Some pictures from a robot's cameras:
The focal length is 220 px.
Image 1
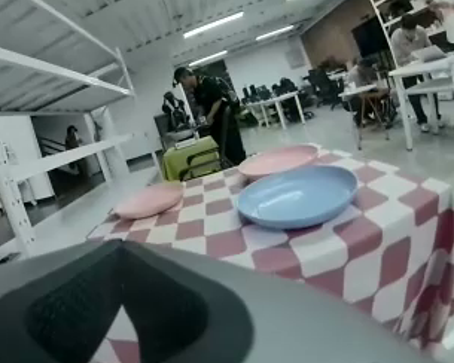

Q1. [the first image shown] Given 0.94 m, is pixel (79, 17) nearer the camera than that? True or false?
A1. False

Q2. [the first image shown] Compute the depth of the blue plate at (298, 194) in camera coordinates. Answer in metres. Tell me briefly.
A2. Maybe 0.56 m.

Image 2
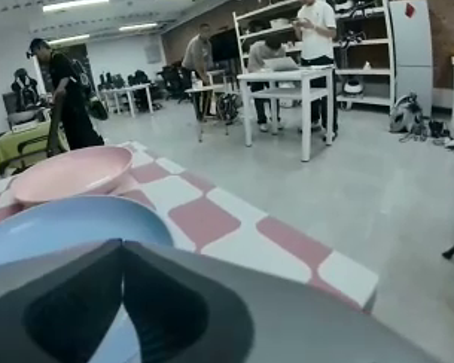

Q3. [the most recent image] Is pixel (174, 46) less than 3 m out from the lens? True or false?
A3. False

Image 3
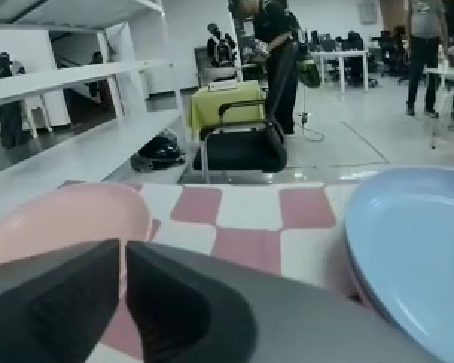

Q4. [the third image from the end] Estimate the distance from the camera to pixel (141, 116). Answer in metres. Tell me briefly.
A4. It's roughly 5.25 m from the lens.

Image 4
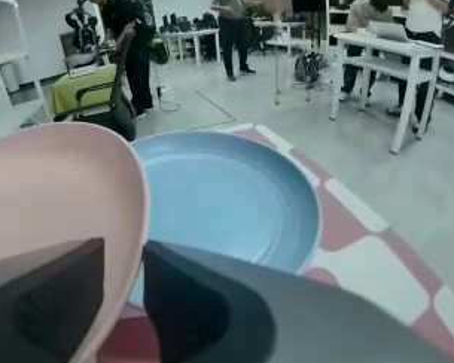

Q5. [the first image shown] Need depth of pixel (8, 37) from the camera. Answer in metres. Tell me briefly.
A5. It's about 0.69 m away.

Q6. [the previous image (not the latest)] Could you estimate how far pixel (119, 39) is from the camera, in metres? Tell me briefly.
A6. I'd estimate 1.52 m.

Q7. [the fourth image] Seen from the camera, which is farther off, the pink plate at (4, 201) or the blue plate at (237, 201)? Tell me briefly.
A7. The blue plate sits farther back.

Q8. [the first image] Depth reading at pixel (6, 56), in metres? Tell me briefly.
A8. I'd say 0.41 m.

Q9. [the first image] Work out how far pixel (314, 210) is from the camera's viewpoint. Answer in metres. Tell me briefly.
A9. 0.48 m from the camera.

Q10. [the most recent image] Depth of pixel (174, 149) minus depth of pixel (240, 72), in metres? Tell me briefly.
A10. Something like -3.49 m.

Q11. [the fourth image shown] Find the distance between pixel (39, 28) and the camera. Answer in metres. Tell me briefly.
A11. Its depth is about 2.93 m.

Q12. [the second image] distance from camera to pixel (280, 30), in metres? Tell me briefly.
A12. The camera is 3.97 m from pixel (280, 30).

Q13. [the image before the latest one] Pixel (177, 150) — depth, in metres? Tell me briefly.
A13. 1.82 m from the camera.

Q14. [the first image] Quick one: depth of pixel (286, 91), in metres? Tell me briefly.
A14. The camera is 5.76 m from pixel (286, 91).

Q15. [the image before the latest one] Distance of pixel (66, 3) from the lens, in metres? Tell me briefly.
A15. The camera is 0.69 m from pixel (66, 3).

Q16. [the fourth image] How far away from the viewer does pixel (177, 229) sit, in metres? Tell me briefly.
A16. 0.25 m or so.

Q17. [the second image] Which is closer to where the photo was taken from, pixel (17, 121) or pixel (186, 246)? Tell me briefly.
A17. That's pixel (186, 246).

